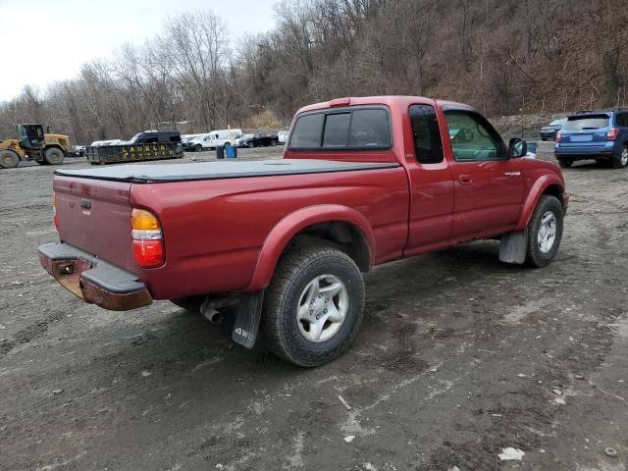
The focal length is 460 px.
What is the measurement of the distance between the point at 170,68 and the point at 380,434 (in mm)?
85637

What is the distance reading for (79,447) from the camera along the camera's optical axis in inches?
102

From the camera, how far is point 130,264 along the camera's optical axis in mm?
2713

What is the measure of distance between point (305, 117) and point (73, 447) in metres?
3.63

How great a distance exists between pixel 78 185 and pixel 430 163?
281 centimetres

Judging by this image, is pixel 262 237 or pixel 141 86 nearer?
pixel 262 237

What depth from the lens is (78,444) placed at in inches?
103

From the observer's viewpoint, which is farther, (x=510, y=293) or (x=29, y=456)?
(x=510, y=293)

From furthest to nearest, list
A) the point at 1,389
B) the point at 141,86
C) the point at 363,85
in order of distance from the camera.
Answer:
the point at 141,86 > the point at 363,85 > the point at 1,389

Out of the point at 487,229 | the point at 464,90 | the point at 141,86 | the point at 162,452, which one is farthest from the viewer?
the point at 141,86

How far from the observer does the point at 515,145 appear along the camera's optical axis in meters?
4.85

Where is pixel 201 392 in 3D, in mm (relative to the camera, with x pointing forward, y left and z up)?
(3123, 760, -1059)

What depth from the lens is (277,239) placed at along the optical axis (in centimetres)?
295

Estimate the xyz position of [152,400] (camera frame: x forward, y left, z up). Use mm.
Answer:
(3047, 1065, -1091)

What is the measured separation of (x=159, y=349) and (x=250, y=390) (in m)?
1.08

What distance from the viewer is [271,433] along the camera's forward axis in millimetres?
2658

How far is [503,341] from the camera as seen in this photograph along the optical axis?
3619 mm

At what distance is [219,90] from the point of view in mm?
79562

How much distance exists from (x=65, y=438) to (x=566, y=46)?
143ft

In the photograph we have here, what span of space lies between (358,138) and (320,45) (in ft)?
262

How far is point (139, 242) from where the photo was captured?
2561 millimetres

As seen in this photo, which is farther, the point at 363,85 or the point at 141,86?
the point at 141,86

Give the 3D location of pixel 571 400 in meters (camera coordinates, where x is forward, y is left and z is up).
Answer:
(2.83, -1.58, -1.01)
